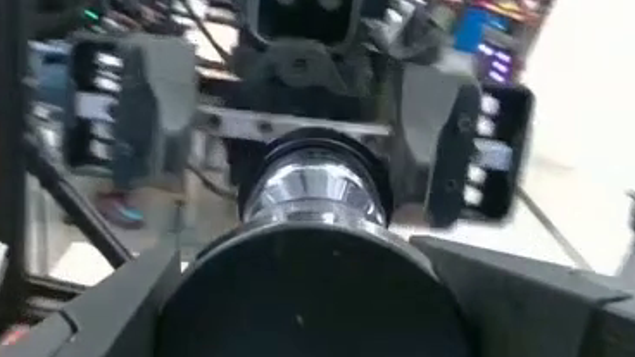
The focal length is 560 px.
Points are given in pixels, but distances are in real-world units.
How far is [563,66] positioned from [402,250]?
15.10 inches

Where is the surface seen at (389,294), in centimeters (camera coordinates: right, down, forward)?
(1.0, 1.6, 8.2)

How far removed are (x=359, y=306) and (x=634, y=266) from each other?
1.541 ft

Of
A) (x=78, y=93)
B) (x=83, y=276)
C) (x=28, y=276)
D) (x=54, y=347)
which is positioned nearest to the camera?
(x=54, y=347)

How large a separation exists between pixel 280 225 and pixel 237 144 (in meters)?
0.150

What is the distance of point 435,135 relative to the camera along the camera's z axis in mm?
200

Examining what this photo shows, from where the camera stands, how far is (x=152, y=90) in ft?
0.620

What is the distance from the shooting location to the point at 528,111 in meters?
0.237

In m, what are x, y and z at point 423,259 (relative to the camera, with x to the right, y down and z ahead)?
(0.015, 0.012, 0.084)

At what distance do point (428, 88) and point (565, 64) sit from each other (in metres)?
0.257

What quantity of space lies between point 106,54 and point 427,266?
19.2 centimetres

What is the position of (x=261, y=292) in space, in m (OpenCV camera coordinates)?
(-0.008, 0.016, 0.080)

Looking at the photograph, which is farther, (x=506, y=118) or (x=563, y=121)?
(x=563, y=121)

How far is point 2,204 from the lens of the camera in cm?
57.3

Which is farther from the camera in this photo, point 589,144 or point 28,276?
point 28,276

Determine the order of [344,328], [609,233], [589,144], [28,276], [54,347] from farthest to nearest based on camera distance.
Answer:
1. [609,233]
2. [28,276]
3. [589,144]
4. [344,328]
5. [54,347]

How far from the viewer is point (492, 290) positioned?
8.1 centimetres

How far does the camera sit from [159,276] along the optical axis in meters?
0.086

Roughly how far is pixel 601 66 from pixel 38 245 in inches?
23.81

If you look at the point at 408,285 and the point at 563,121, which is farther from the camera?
the point at 563,121

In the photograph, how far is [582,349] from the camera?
64 millimetres

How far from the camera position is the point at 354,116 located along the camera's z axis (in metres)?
0.232

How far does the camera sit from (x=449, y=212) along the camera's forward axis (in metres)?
0.219
